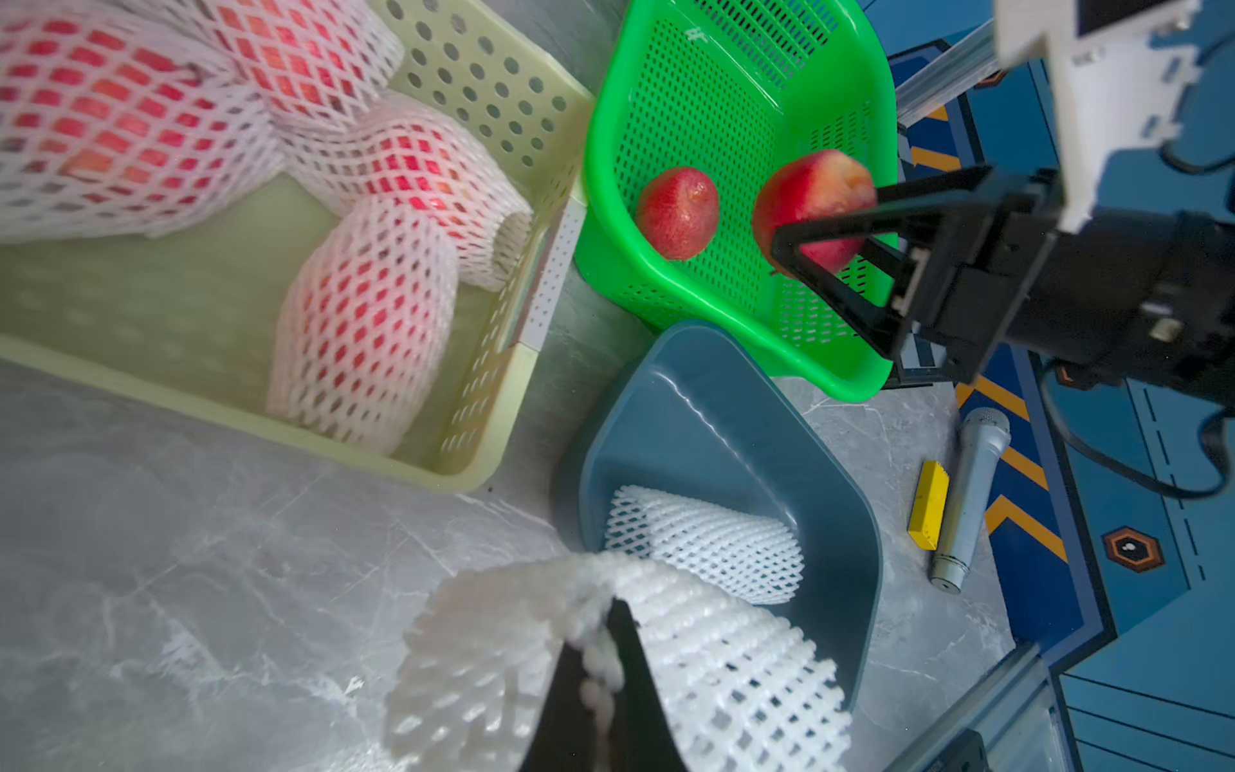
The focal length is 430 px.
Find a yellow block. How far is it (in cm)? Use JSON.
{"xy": [933, 484], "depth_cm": 47.7}
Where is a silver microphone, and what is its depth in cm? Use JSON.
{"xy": [984, 427], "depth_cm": 52.4}
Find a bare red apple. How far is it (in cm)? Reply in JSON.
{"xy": [679, 202], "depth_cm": 30.0}
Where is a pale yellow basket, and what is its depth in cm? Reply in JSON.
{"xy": [139, 317], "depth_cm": 18.6}
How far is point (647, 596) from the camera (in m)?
0.11
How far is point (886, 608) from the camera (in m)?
0.42
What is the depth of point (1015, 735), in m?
0.49
